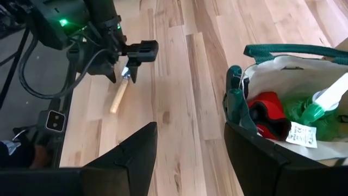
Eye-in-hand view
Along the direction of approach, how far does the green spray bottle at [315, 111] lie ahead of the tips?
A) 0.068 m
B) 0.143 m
A) 0.068 m

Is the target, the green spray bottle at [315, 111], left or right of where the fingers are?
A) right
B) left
A) right

